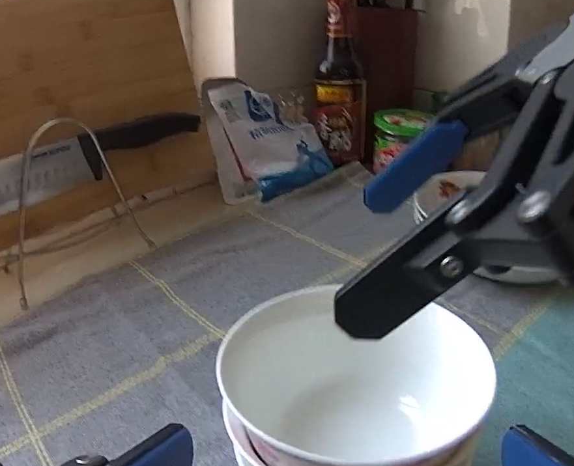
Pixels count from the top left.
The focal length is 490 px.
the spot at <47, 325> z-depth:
37 centimeters
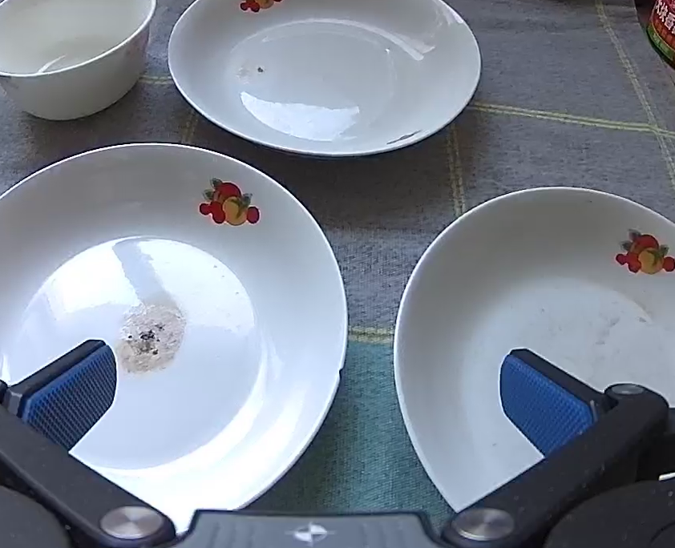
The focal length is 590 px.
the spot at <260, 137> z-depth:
30 centimeters
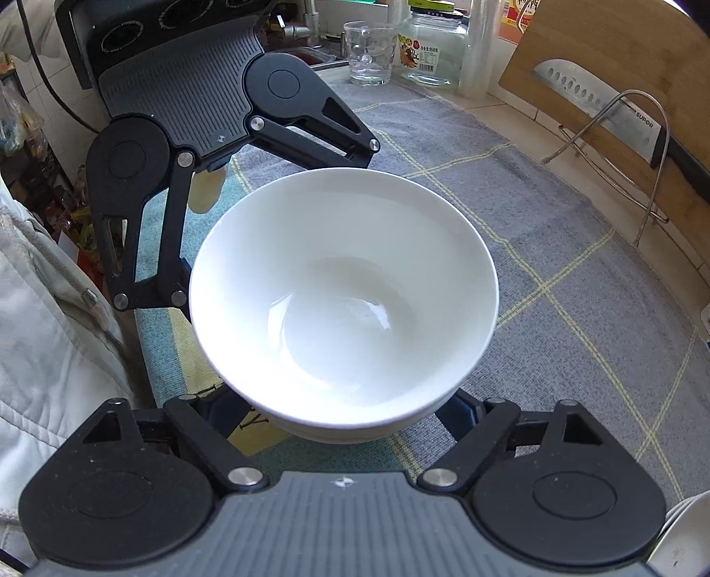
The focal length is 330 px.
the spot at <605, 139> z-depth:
25 centimeters
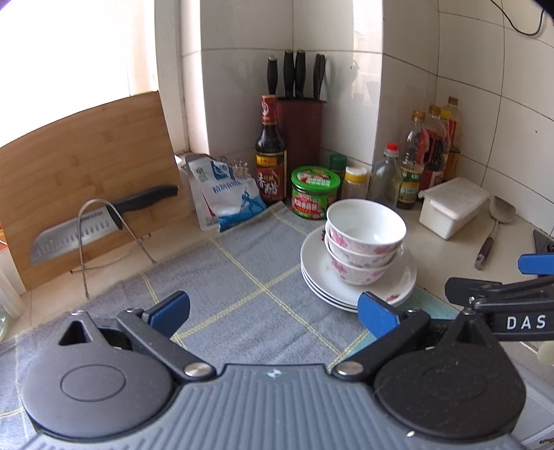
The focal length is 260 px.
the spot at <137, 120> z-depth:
39 centimeters
